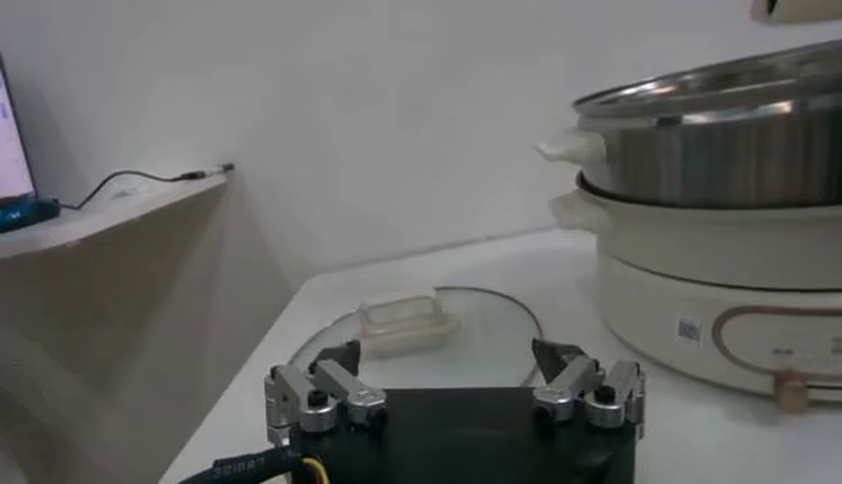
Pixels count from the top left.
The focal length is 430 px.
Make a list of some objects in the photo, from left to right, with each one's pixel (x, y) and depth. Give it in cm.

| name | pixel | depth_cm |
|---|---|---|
| laptop screen | [16, 180] | 69.9 |
| glass pot lid | [442, 337] | 48.5 |
| white electric cooker | [711, 196] | 27.4 |
| stainless steel steamer pot | [765, 130] | 24.4 |

